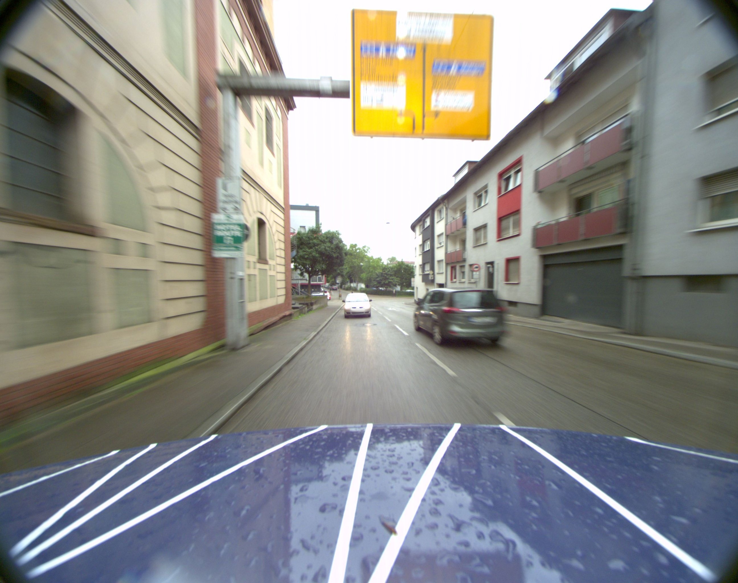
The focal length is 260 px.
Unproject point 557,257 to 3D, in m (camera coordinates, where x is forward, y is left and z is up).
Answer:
(12.11, -8.76, 1.72)

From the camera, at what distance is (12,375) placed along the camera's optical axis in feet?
9.26

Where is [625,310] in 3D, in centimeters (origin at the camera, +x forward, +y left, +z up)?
(892, -878, -56)

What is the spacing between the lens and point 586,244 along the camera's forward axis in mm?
10258

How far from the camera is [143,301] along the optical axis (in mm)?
4530

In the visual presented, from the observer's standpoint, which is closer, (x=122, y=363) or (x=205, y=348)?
(x=122, y=363)

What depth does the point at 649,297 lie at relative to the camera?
27.0 ft

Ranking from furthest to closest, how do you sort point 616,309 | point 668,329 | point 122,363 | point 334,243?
point 334,243 → point 616,309 → point 668,329 → point 122,363

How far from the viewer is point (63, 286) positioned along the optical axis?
332 cm

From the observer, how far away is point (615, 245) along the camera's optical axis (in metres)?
9.15

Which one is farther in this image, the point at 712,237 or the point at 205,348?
the point at 712,237

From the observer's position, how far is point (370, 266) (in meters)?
72.0

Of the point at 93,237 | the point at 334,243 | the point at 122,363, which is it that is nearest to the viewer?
the point at 93,237

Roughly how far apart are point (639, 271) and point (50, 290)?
13.7 m

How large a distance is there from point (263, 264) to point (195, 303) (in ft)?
14.1

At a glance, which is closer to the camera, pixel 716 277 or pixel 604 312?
pixel 716 277

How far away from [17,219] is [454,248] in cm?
2631

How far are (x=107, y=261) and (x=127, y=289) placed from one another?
53 centimetres

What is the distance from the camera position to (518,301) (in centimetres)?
1468

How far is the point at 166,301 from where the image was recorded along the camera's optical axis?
5054mm

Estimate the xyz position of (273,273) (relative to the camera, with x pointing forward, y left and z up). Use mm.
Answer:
(11312, 4219, 902)

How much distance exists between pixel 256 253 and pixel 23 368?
6994 mm

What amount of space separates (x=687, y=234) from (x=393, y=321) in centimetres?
1088
